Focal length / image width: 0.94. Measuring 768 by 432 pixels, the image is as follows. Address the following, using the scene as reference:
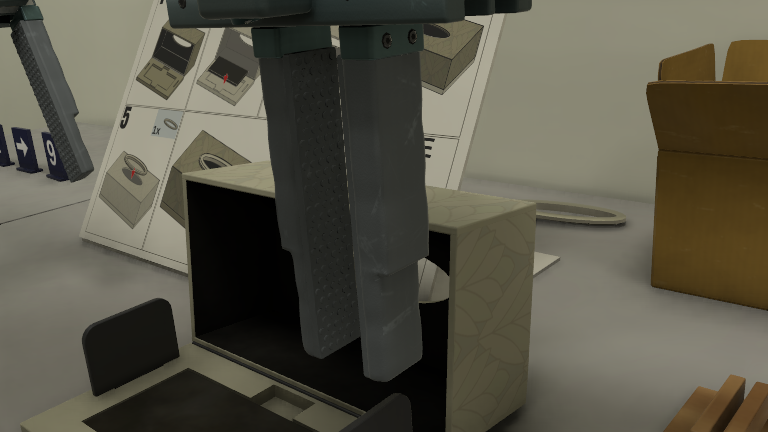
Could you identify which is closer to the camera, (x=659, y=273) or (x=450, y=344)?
(x=450, y=344)

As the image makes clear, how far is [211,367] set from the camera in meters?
0.432

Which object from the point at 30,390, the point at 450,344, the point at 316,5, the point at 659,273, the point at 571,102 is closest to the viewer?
the point at 316,5

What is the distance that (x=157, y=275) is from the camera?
2.017 feet

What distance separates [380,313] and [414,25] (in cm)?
10.0

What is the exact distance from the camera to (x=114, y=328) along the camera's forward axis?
410 mm

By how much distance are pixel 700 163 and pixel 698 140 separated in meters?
0.019

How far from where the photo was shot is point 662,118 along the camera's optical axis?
471 mm

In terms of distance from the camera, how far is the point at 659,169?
50.0 cm

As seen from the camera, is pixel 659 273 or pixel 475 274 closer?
pixel 475 274

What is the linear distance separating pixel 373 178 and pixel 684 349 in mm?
288

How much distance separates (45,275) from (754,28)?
653 millimetres

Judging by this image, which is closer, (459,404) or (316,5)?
(316,5)

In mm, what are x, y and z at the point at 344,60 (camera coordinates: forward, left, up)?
(234, 13, 50)

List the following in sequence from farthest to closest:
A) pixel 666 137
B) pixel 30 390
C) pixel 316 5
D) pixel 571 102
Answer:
pixel 571 102, pixel 666 137, pixel 30 390, pixel 316 5

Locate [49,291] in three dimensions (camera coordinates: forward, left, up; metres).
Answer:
(0.596, 0.275, -0.062)

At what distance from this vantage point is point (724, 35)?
64.6 centimetres

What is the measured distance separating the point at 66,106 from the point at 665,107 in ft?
1.371

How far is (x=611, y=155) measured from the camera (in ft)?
2.450

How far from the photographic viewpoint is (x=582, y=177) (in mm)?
775

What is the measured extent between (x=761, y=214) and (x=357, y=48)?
350mm

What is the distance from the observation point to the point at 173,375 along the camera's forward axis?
1.400 ft

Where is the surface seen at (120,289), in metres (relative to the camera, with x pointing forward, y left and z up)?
(0.590, 0.215, -0.060)
